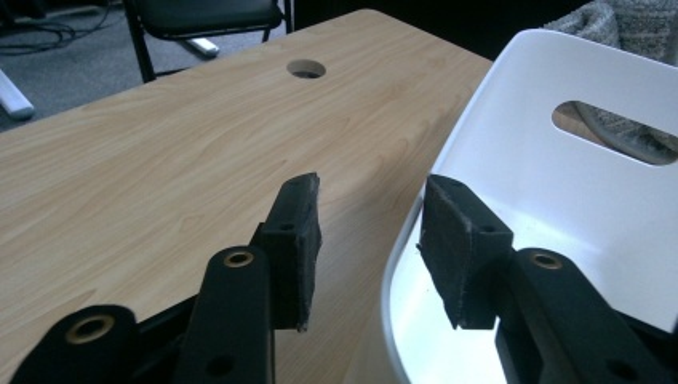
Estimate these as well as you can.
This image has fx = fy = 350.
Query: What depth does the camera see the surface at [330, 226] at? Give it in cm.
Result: 27.8 cm
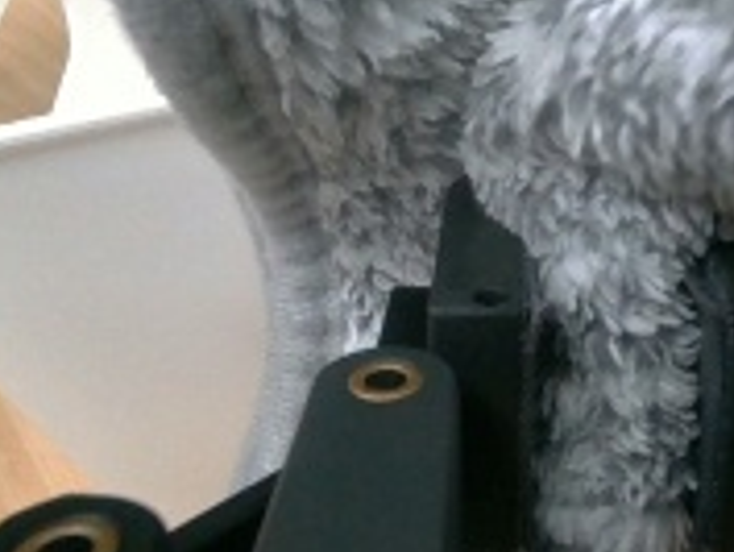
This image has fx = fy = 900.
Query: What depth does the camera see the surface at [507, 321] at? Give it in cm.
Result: 7.6 cm
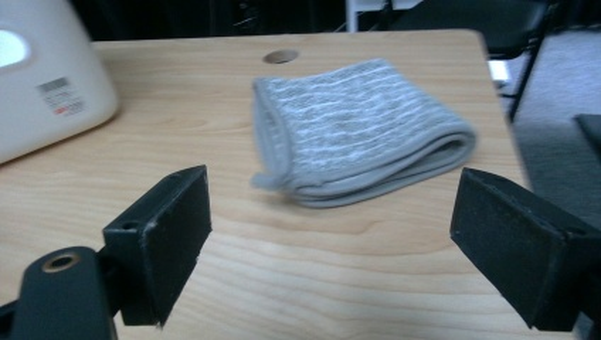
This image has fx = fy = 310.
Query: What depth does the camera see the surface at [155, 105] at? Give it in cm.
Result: 36.2 cm
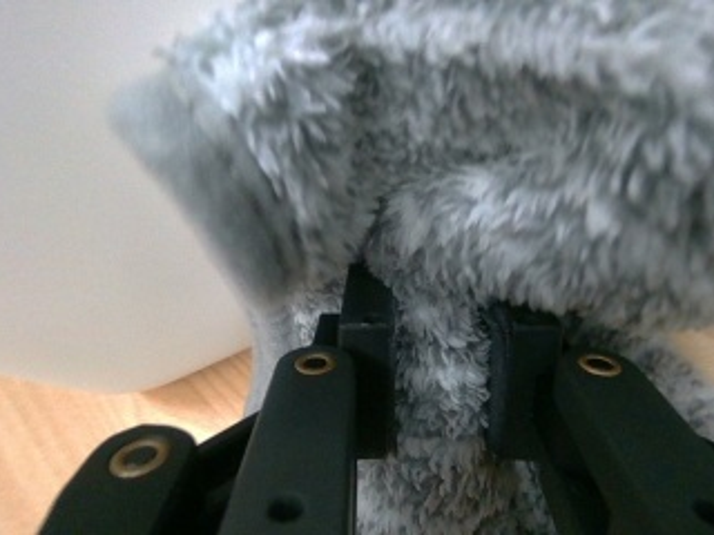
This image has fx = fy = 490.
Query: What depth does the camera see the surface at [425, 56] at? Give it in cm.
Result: 6.9 cm
